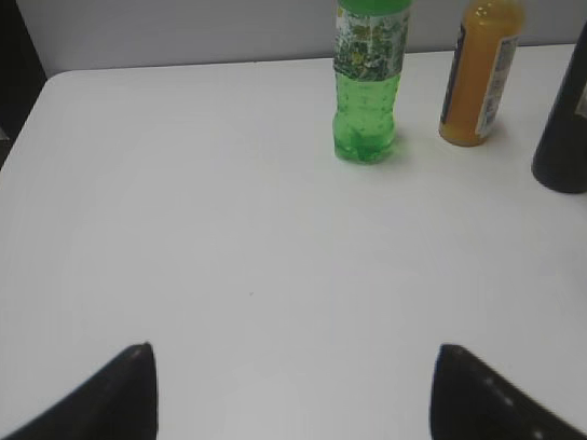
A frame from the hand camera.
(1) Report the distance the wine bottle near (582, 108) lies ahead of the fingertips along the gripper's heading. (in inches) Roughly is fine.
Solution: 13 in
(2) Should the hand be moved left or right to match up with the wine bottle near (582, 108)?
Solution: right
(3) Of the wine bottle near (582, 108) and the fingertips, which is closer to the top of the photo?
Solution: the wine bottle near (582, 108)
